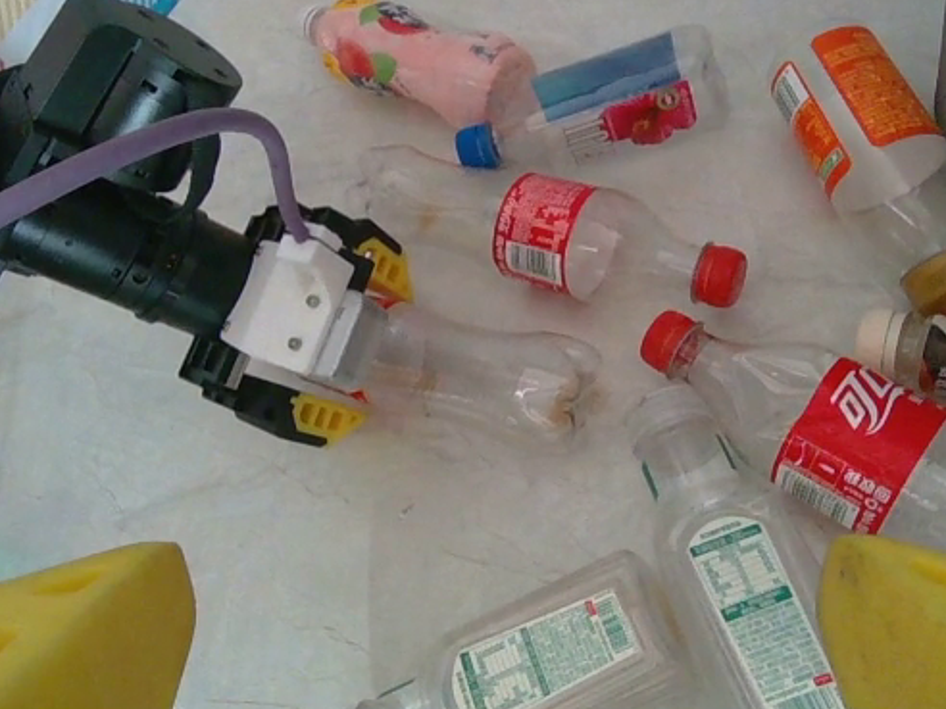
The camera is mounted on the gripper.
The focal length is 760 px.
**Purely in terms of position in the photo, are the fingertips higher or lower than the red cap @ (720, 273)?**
lower

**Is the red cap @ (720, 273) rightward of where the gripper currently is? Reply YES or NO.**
YES

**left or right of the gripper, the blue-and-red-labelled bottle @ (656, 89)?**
right

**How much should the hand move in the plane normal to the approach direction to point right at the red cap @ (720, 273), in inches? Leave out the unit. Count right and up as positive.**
[4.2, -3.1]

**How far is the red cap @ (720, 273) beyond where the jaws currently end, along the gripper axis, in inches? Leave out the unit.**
10.4

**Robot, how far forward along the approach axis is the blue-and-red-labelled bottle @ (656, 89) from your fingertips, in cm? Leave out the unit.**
36.3

